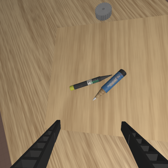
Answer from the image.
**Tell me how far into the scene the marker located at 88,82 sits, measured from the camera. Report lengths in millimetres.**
roughly 250 millimetres

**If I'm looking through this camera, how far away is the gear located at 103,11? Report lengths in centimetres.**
roughly 28 centimetres

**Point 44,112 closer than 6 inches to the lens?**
no

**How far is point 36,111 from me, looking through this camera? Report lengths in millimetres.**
roughly 277 millimetres

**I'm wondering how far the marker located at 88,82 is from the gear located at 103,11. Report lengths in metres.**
roughly 0.20 metres

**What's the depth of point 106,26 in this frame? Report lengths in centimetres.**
roughly 29 centimetres

